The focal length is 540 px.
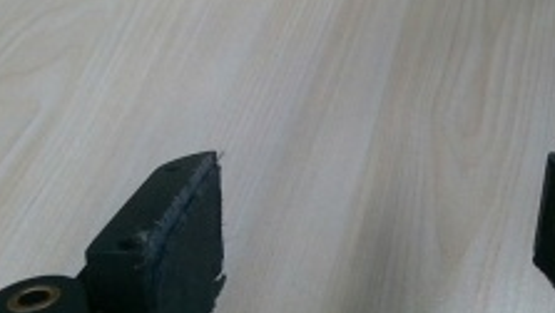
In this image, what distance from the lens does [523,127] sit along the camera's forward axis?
0.653 feet

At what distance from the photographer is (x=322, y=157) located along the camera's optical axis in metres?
0.195

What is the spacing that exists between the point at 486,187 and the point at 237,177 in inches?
3.49

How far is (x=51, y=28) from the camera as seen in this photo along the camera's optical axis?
0.771 feet

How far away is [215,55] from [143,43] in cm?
3.1

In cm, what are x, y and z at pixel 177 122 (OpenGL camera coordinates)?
(-3.7, 1.3, -20.6)

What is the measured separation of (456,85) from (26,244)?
16.6 centimetres

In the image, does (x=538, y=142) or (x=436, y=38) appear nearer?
(x=538, y=142)

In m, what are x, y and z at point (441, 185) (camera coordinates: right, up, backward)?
(0.059, -0.010, -0.187)

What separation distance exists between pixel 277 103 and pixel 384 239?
0.224 ft

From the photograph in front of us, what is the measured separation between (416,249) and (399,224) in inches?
0.41

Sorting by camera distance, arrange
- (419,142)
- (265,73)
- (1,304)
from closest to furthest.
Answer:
(1,304) → (419,142) → (265,73)

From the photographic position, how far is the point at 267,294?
0.169 m

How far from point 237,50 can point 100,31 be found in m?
0.058

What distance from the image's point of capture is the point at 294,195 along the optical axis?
0.617 ft

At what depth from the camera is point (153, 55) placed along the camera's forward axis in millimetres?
225

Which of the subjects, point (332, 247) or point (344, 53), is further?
point (344, 53)

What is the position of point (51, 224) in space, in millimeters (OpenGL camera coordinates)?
(-74, -23, -186)

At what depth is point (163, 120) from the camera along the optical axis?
20.7cm

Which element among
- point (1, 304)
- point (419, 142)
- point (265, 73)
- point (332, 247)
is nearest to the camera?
point (1, 304)

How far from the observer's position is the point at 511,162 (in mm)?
191

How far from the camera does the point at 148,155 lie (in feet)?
0.654

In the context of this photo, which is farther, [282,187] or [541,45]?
[541,45]
